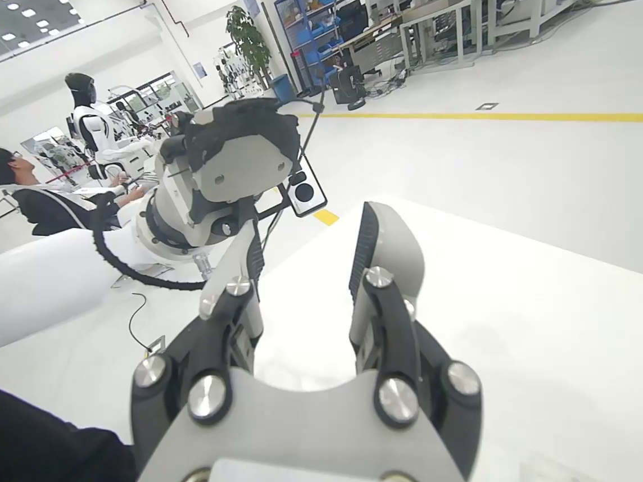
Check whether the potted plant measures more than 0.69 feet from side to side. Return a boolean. true
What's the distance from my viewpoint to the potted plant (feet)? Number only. 14.9
